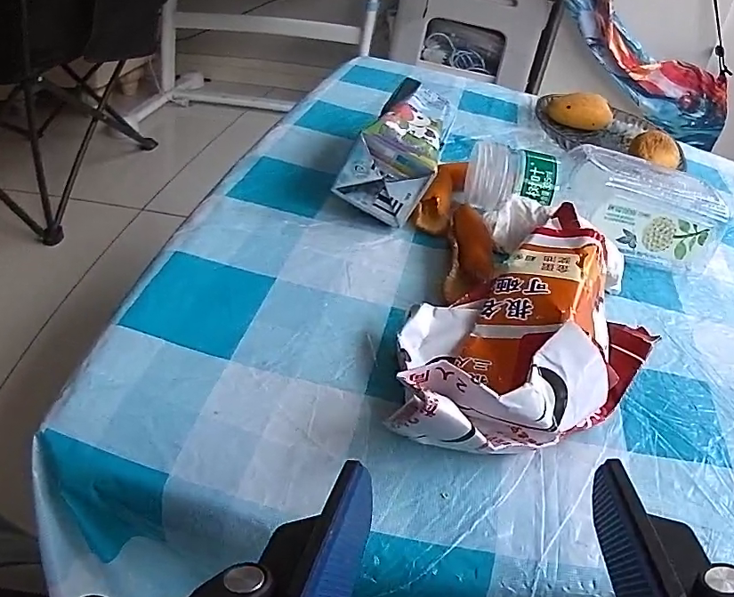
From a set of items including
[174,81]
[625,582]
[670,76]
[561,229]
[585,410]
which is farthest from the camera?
[174,81]

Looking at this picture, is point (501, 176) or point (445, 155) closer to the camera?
point (501, 176)

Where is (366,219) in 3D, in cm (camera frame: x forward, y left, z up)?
(30.5, 0.1, 4.4)

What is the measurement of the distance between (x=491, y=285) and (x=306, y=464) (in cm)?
10.6

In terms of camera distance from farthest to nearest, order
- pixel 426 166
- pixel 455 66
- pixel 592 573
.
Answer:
pixel 455 66
pixel 426 166
pixel 592 573

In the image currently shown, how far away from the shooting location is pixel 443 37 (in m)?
1.256

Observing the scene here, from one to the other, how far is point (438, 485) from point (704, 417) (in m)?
0.137

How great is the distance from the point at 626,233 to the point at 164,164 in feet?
3.796

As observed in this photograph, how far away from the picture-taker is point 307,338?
228 mm

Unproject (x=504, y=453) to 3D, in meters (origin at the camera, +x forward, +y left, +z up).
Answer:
(0.175, -0.046, -0.052)

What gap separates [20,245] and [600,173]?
1057 millimetres

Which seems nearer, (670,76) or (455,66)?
(670,76)

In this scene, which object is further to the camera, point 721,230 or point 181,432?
point 721,230

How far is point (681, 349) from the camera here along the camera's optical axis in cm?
25.2

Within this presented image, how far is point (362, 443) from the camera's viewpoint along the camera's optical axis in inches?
7.46

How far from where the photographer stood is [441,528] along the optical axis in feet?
0.541

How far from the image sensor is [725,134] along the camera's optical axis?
1.200m

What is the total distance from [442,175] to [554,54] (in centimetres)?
110.6

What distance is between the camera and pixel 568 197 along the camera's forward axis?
288mm

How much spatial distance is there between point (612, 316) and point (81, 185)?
1182 mm

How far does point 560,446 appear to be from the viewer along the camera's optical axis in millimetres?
197

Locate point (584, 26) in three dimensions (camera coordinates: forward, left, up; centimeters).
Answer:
(109.6, -47.5, 64.9)

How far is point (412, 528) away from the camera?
165 millimetres
